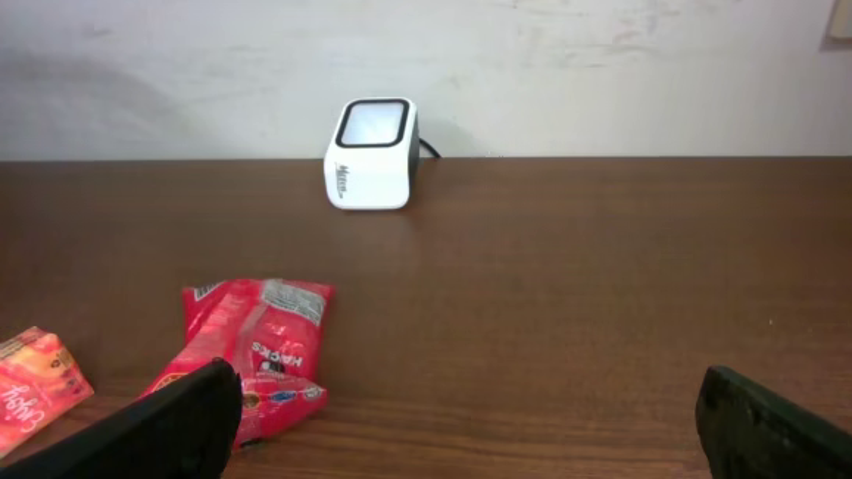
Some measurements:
How far forward must the end effector still travel before its fingertips come level with the orange packet?
Answer: I'd say 14.1 centimetres.
How far would my fingertips travel in a straight line to get to the barcode at (292,300)?
Answer: 27.0 centimetres, roughly.
Estimate how far the orange packet sits to the left or right of the gripper tips.
Answer: Roughly 25.4 centimetres to the left for the orange packet.
